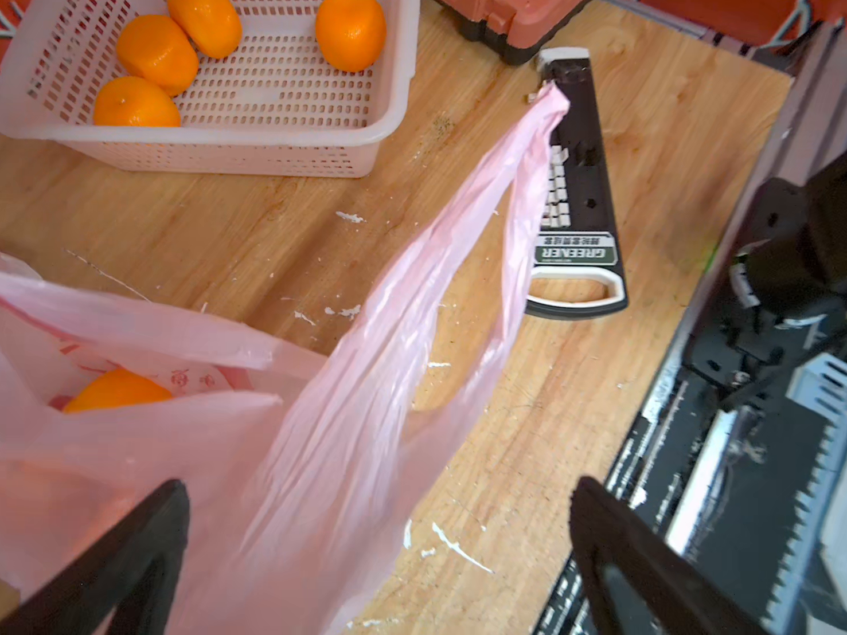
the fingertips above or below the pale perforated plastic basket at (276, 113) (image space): Below.
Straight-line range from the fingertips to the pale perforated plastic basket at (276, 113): 41.2 centimeters.
